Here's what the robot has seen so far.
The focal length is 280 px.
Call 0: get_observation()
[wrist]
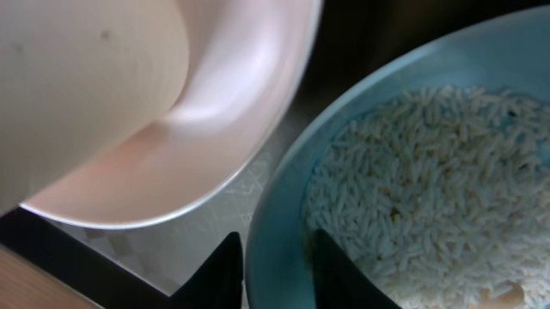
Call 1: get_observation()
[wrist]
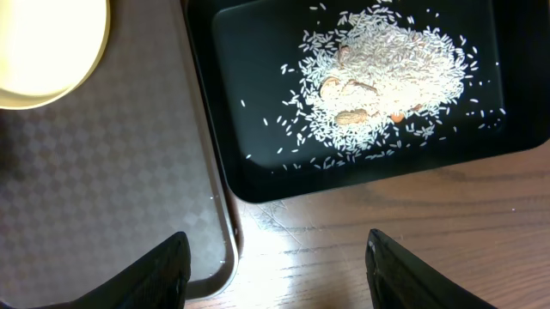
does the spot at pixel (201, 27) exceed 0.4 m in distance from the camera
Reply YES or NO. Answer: NO
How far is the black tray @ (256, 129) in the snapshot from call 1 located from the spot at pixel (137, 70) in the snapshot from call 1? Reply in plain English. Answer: About 0.127 m apart.
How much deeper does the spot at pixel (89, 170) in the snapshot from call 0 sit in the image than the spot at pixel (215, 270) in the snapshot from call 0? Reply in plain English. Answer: Close to 0.027 m.
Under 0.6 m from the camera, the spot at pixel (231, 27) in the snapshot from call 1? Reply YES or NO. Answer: YES
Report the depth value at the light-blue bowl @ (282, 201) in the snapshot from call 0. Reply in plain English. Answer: The light-blue bowl @ (282, 201) in the snapshot from call 0 sits about 0.090 m away.
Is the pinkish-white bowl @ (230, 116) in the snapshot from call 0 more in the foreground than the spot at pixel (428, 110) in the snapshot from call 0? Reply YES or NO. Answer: NO
